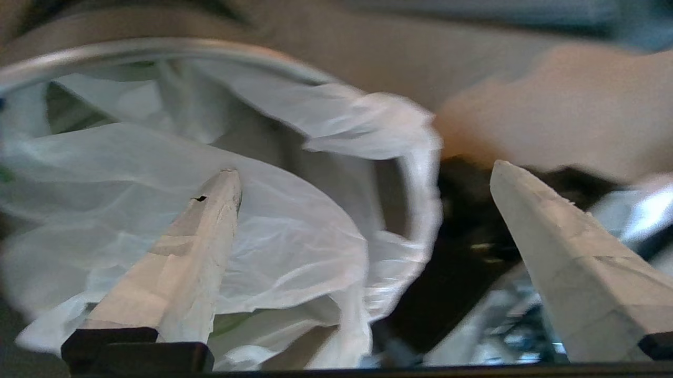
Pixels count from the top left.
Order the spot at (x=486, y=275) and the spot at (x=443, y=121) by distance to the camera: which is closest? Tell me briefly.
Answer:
That would be the spot at (x=486, y=275).
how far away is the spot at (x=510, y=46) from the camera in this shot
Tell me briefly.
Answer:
It's 614 mm away.
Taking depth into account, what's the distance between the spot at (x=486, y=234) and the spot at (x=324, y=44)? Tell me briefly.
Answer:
About 338 mm, straight-line.
